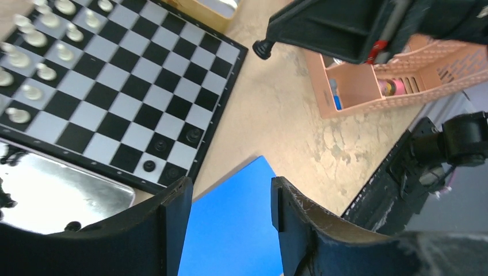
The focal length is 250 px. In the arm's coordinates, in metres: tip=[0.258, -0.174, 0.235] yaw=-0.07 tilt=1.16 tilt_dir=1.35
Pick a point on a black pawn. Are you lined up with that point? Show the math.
Black pawn: pixel (149, 165)
Where the gripper would land, going straight down: (188, 202)
Error right in the image ≈ -0.054 m
Error up in the image ≈ 0.044 m
Image right, in the arm's axes = (cos(yaw), sin(yaw)) = (cos(-0.07), sin(-0.07)) = (0.998, -0.070)
Image up, in the arm's axes = (-sin(yaw), cos(yaw)) = (0.070, 0.998)
Move = error right × image right + error up × image up = -0.054 × (0.998, -0.070) + 0.044 × (0.070, 0.998) = (-0.051, 0.048) m
Goal = tip + move = (0.258, -0.174) + (-0.051, 0.048) = (0.207, -0.126) m
Distance to move = √((-0.051)² + 0.048²) = 0.070 m
Lined up (within 0.02 m)? 0.070 ≥ 0.02, so no
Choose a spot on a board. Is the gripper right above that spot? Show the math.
Board: pixel (128, 110)
Where the gripper would land, going straight down: (188, 202)
Error right in the image ≈ -0.090 m
Error up in the image ≈ 0.116 m
Image right, in the arm's axes = (cos(yaw), sin(yaw)) = (cos(-0.07), sin(-0.07)) = (0.998, -0.070)
Image up, in the arm's axes = (-sin(yaw), cos(yaw)) = (0.070, 0.998)
Move = error right × image right + error up × image up = -0.090 × (0.998, -0.070) + 0.116 × (0.070, 0.998) = (-0.082, 0.122) m
Goal = tip + move = (0.258, -0.174) + (-0.082, 0.122) = (0.176, -0.052) m
Distance to move = √((-0.082)² + 0.122²) = 0.147 m
Lined up (within 0.02 m)? 0.147 ≥ 0.02, so no
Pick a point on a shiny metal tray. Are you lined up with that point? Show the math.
Shiny metal tray: pixel (61, 195)
Where the gripper would land, going straight down: (188, 202)
Error right in the image ≈ -0.149 m
Error up in the image ≈ 0.003 m
Image right, in the arm's axes = (cos(yaw), sin(yaw)) = (cos(-0.07), sin(-0.07)) = (0.998, -0.070)
Image up, in the arm's axes = (-sin(yaw), cos(yaw)) = (0.070, 0.998)
Move = error right × image right + error up × image up = -0.149 × (0.998, -0.070) + 0.003 × (0.070, 0.998) = (-0.148, 0.013) m
Goal = tip + move = (0.258, -0.174) + (-0.148, 0.013) = (0.110, -0.161) m
Distance to move = √((-0.148)² + 0.013²) = 0.149 m
Lined up (within 0.02 m)? 0.149 ≥ 0.02, so no
